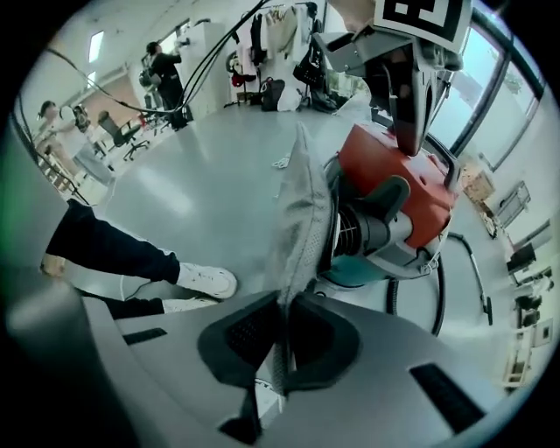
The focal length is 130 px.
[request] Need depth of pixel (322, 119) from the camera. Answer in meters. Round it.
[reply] It's roughly 1.35 m from the lens.
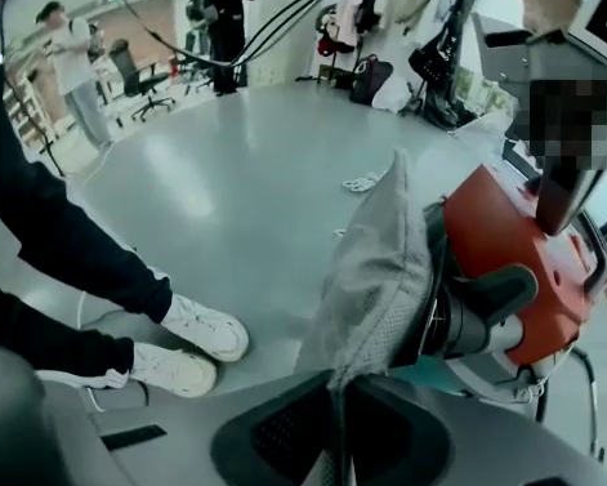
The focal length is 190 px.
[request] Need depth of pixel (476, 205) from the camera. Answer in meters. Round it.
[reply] It's roughly 0.14 m from the lens.
